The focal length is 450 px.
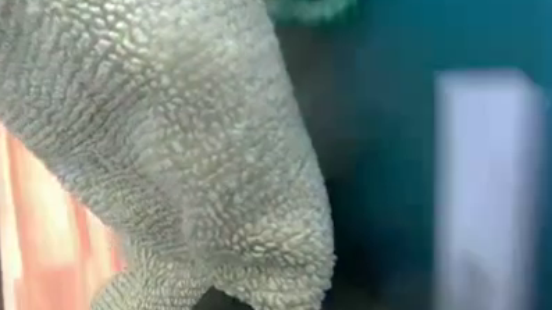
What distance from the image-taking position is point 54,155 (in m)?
0.092

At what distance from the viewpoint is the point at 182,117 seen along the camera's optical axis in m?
0.084

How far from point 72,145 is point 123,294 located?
0.038 meters

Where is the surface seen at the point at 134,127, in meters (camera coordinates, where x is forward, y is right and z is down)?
(0.086, -0.028, -0.005)

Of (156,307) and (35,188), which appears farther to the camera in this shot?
(35,188)

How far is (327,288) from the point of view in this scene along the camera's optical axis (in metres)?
0.081

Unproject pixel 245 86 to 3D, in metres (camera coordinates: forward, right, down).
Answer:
(0.083, -0.006, -0.012)

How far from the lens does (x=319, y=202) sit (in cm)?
8.6

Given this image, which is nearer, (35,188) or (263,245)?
(263,245)

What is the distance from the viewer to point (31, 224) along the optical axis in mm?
255

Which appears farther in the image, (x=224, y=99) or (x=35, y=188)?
(x=35, y=188)

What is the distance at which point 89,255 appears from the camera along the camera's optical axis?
0.793 ft

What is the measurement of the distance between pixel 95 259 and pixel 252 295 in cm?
19.3

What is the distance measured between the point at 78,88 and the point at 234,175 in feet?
0.112

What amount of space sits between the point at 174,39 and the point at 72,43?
19mm

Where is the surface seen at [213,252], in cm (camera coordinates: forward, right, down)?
(8.5, -1.2, 1.9)

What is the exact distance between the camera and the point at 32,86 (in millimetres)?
85

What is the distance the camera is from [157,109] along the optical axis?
0.275ft

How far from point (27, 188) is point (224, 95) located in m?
0.244

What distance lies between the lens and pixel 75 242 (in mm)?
247
